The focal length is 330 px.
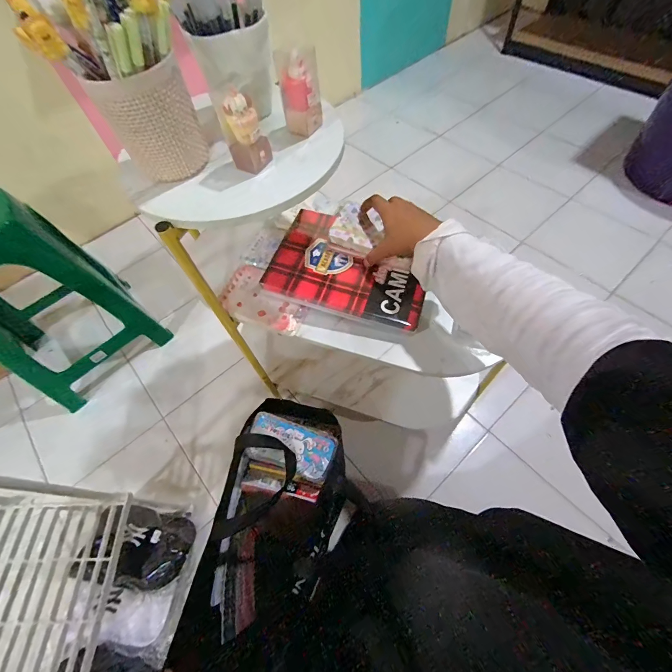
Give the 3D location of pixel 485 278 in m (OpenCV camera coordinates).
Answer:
(0.165, -0.063, 0.366)

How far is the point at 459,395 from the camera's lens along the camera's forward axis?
749 mm

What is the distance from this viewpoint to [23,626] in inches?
18.68

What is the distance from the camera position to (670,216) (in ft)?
3.670

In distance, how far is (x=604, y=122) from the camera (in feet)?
4.437

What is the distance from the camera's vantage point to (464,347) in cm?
48.0

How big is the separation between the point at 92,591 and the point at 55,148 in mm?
1314

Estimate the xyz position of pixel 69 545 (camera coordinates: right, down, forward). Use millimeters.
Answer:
(-419, 329, 521)

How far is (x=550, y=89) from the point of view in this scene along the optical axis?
1613 millimetres

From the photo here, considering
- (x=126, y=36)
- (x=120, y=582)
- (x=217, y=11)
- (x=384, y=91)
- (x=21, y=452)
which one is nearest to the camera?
(x=126, y=36)

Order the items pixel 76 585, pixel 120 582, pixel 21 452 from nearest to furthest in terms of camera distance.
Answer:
pixel 76 585
pixel 120 582
pixel 21 452

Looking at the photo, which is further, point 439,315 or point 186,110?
point 439,315

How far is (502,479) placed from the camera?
2.479ft

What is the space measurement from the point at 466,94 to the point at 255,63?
6.579 feet

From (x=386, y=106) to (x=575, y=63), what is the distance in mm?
916

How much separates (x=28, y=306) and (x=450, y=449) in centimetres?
128.3

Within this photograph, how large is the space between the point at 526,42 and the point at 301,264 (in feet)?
6.672

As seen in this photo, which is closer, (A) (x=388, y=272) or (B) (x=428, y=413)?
(A) (x=388, y=272)

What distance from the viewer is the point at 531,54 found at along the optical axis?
5.401ft

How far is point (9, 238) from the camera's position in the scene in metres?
0.673

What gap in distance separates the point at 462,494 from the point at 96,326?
1.178 meters

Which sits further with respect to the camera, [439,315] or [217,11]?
[439,315]

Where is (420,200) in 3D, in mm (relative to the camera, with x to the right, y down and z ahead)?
(347, -552, 1356)
